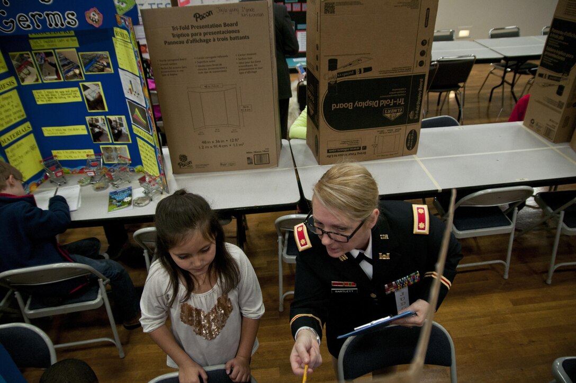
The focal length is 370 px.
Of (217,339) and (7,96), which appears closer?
(217,339)

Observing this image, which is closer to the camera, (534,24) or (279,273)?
(279,273)

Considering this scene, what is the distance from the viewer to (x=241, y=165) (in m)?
2.27

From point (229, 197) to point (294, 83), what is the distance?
227 cm

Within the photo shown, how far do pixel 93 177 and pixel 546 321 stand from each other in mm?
2851

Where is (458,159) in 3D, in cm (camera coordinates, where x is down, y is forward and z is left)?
(-20, 232, -108)

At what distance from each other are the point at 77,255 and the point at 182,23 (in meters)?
1.36

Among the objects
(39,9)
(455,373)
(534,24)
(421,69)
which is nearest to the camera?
(455,373)

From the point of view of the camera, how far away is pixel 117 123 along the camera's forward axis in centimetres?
219

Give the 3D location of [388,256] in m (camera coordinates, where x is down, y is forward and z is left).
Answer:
(0.20, 1.16, -0.32)

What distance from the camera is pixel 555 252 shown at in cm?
229

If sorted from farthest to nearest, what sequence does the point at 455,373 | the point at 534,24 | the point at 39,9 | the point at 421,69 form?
the point at 534,24
the point at 421,69
the point at 39,9
the point at 455,373

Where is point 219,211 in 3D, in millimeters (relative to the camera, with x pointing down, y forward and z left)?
(107, 1960, 363)

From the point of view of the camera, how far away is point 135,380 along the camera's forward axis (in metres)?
1.96

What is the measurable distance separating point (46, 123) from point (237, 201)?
124cm

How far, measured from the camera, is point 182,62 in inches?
73.3

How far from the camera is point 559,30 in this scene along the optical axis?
224 centimetres

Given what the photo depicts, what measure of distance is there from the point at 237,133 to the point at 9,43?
1250 mm

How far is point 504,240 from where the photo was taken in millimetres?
2750

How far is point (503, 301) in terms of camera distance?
2.29 m

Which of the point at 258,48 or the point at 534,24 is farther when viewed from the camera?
the point at 534,24

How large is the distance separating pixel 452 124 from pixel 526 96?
60cm

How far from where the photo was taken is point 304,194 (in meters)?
2.05
